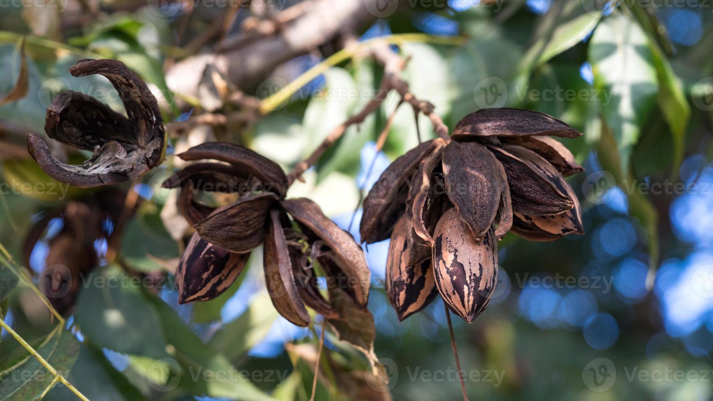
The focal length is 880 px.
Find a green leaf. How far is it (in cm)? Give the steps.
Position in the image: (623, 78)
Endpoints: (617, 13), (627, 174)
Size in pixels = √((627 - 617)² + (174 - 13)²) = 161 px
Real size ≈ 6.9 cm
Depth = focal length · real size / size in pixels = 880 · 6.9 / 161 = 37.7 cm
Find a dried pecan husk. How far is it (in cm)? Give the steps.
Position in the image: (103, 130)
Endpoints: (41, 166), (154, 100)
Size in pixels = √((154 - 41)² + (166 - 100)²) = 131 px
Real size ≈ 4.5 cm
Depth = focal length · real size / size in pixels = 880 · 4.5 / 131 = 30.2 cm
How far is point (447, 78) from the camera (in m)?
0.407
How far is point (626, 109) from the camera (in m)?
0.367
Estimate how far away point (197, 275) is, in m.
0.309
